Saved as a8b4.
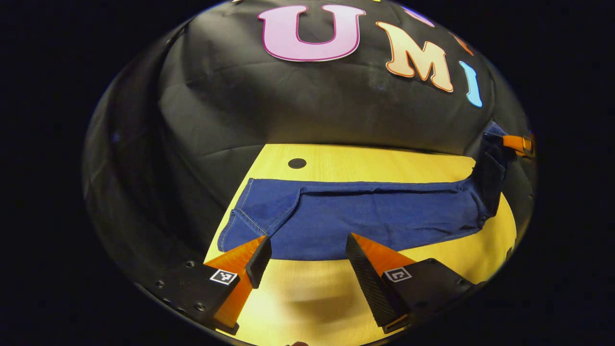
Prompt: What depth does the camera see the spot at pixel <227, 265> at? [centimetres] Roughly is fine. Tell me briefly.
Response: Approximately 8 cm.

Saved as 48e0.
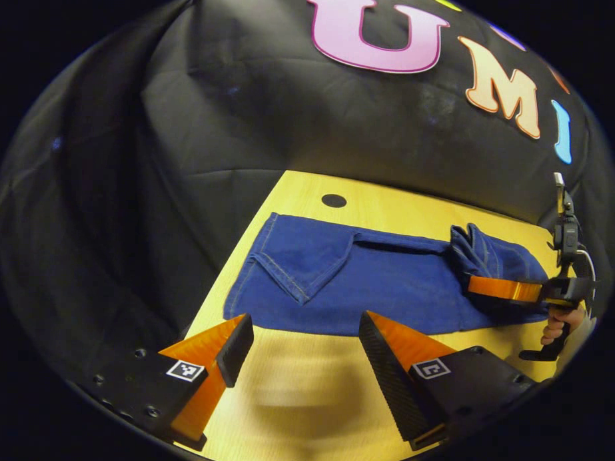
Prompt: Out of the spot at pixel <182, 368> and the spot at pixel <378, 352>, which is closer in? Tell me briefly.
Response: That would be the spot at pixel <182, 368>.

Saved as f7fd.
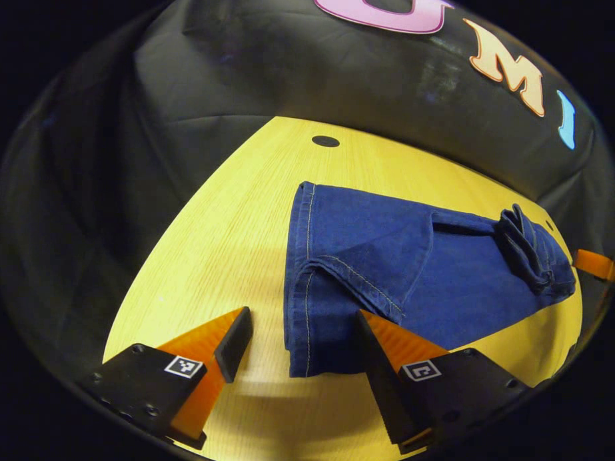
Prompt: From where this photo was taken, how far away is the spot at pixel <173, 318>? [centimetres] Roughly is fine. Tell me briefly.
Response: Close to 12 cm.

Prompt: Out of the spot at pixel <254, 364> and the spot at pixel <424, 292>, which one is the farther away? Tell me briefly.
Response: Looks like the spot at pixel <424, 292>.

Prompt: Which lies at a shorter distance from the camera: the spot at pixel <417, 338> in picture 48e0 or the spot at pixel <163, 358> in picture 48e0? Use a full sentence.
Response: The spot at pixel <163, 358> in picture 48e0 is nearer the lens.

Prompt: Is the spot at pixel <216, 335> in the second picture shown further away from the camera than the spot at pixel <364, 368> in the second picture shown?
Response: Nope

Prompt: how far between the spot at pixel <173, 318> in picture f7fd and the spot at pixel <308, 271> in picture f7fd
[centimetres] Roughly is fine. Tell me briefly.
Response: About 11 cm apart.

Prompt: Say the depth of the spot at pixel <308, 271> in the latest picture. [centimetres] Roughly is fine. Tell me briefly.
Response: Depth: 16 cm.

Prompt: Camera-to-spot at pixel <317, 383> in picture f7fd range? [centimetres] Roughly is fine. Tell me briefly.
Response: That's 11 cm.

